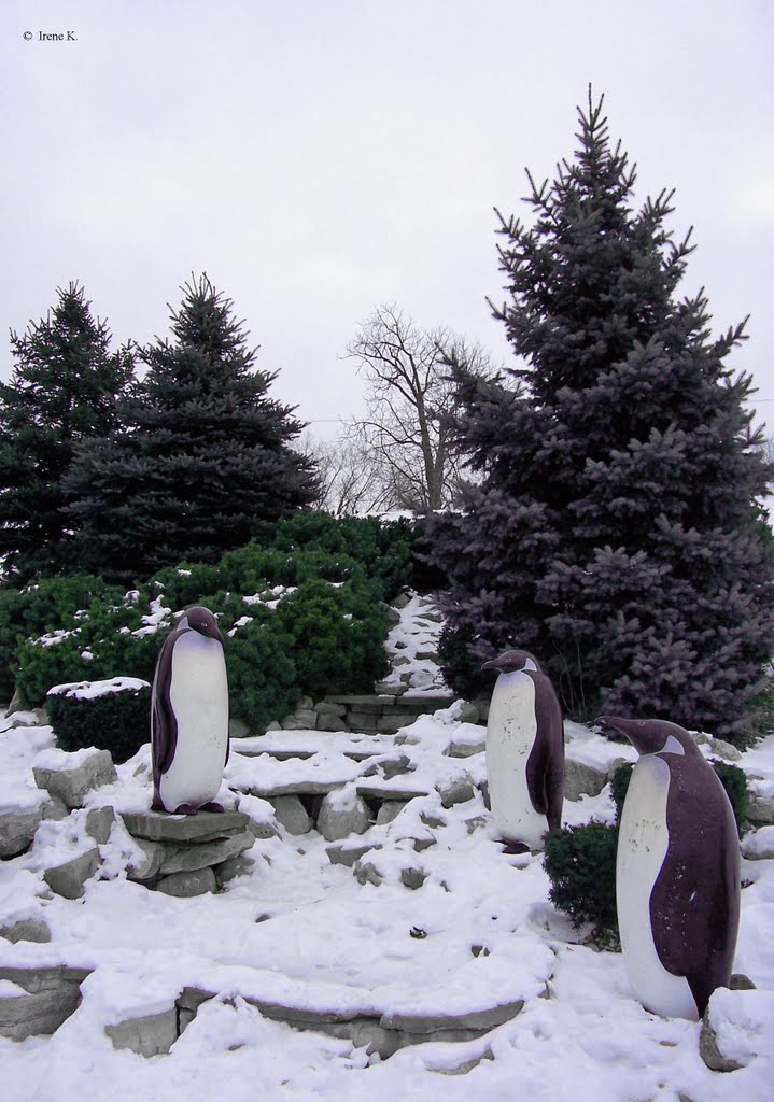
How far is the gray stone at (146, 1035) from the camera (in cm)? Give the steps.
Edge pixels: (107, 1037), (178, 1019)
Real span ~ 29.8 cm
Apparent span = sqrt((178 - 107)**2 + (1037 - 1019)**2) = 73 px
Focal length ~ 780 px
Depth = focal length * real span / apparent span = 780 * 29.8 / 73 = 318.4 cm
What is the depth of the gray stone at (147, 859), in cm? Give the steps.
Edge pixels: (150, 841), (141, 883)
Real span ~ 25.4 cm
Apparent span = sqrt((150 - 141)**2 + (883 - 841)**2) = 43 px
Depth = focal length * real span / apparent span = 780 * 25.4 / 43 = 460.7 cm
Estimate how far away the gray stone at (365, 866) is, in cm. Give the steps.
Edge pixels: (376, 846), (376, 886)
Real span ~ 24.5 cm
Apparent span = 886 - 846 = 40 px
Depth = focal length * real span / apparent span = 780 * 24.5 / 40 = 477.8 cm
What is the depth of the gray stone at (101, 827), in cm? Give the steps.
Edge pixels: (102, 806), (102, 845)
Real span ~ 23.2 cm
Apparent span = 845 - 806 = 39 px
Depth = focal length * real span / apparent span = 780 * 23.2 / 39 = 464.0 cm
